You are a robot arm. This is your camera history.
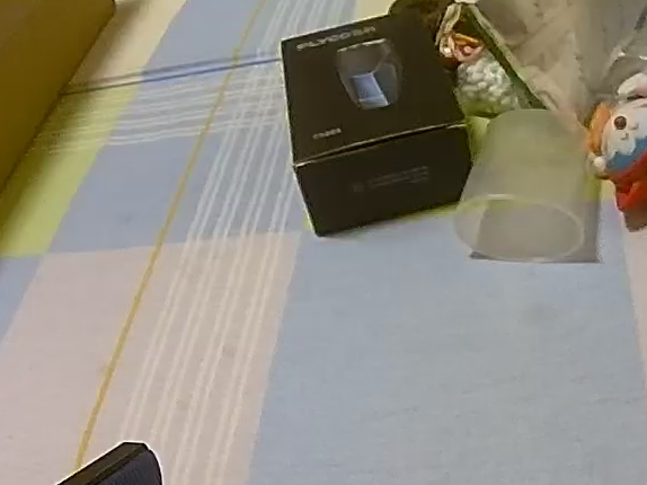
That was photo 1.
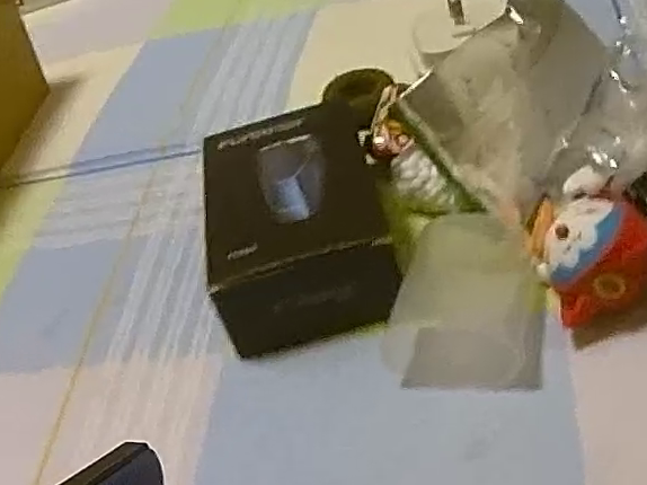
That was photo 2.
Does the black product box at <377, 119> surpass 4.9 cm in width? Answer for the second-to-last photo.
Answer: yes
